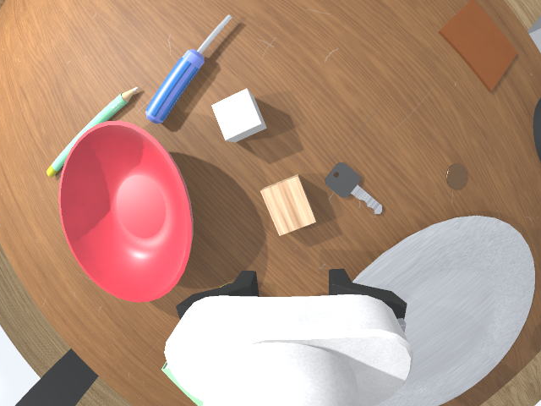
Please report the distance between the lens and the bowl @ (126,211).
0.204 m or so.
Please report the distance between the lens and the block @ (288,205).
0.171 m or so.
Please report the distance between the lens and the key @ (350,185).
0.178 m or so.
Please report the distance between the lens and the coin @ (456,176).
0.167 m or so.
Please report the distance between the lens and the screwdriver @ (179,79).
0.167 m or so.
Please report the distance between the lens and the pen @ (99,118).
0.186 m or so.
